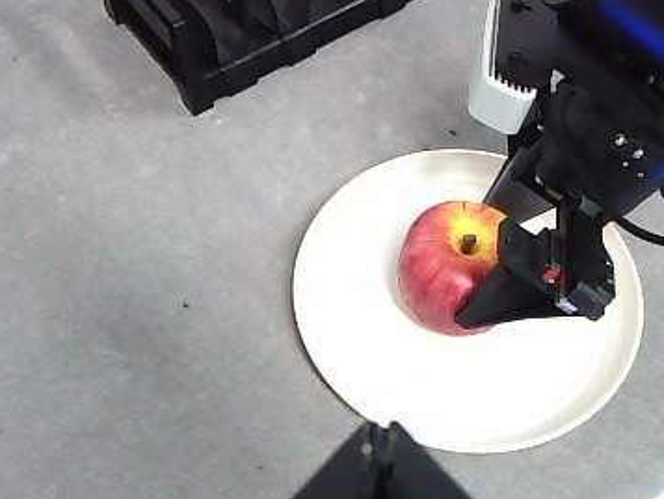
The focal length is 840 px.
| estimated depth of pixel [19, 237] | 0.531 m |
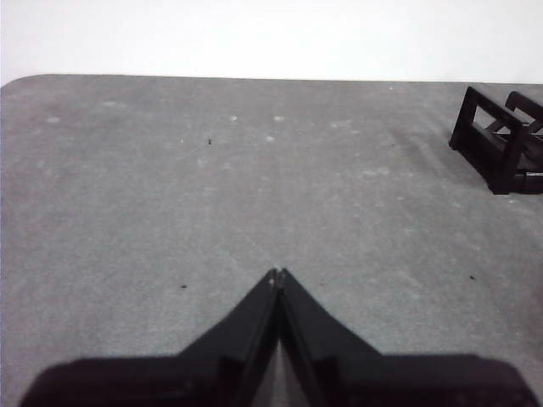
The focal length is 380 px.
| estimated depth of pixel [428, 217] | 0.367 m |
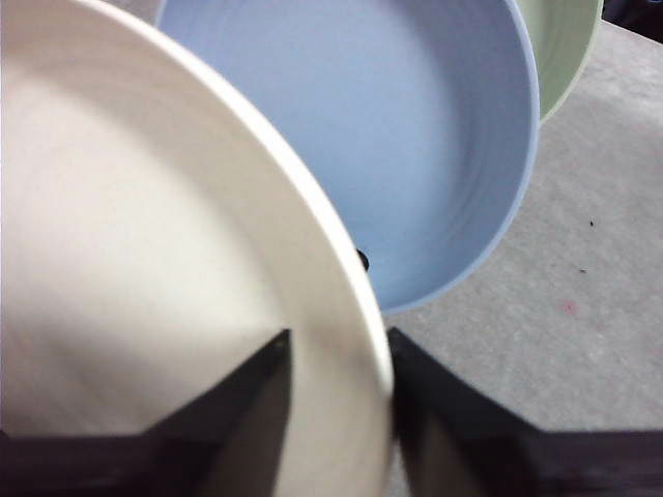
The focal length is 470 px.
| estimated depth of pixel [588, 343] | 0.306 m |
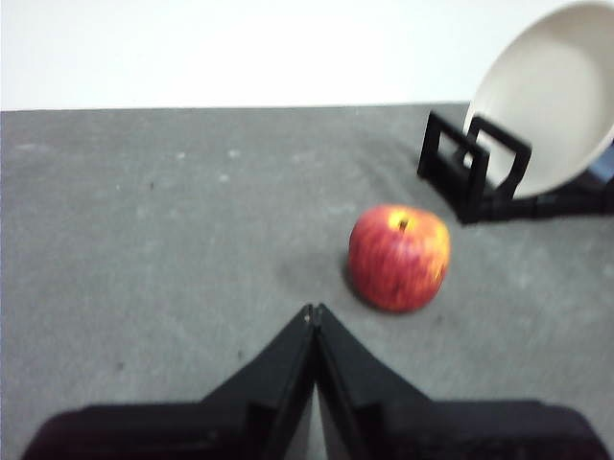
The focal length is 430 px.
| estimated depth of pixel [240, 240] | 0.398 m |
